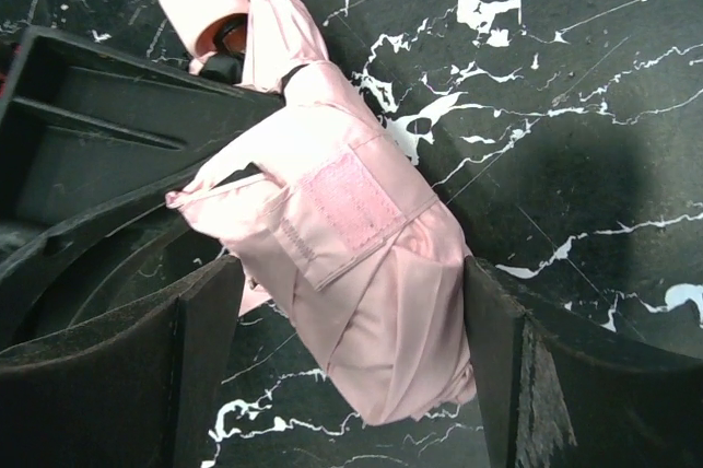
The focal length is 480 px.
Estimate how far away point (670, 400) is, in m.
0.049
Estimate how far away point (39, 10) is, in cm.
25.9
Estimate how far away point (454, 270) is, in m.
0.140
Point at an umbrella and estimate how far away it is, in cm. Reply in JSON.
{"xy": [336, 224], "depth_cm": 13.5}
